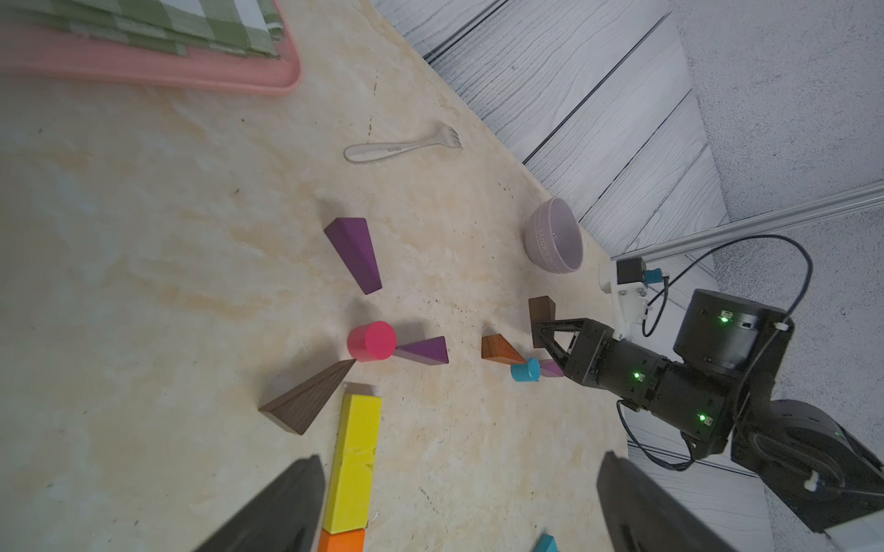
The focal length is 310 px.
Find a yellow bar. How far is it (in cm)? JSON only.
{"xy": [348, 503], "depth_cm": 22.6}
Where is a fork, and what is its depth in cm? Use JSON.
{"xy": [366, 152], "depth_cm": 31.3}
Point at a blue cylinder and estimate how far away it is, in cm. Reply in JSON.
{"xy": [526, 372], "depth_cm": 39.8}
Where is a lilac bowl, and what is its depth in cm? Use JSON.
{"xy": [554, 254], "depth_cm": 45.4}
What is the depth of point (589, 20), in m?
0.401
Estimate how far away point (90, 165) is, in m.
0.175
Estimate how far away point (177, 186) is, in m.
0.201
